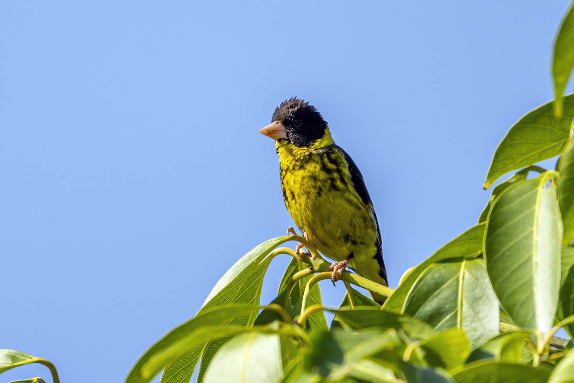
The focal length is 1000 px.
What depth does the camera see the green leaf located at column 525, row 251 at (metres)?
0.516 m.
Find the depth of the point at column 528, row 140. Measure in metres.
0.564 m.
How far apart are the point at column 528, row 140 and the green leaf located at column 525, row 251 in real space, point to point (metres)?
0.078 m.
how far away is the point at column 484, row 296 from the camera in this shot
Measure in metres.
0.530 m.
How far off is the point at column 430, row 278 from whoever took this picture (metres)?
0.537 m.
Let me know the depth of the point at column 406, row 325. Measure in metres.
0.486 m.
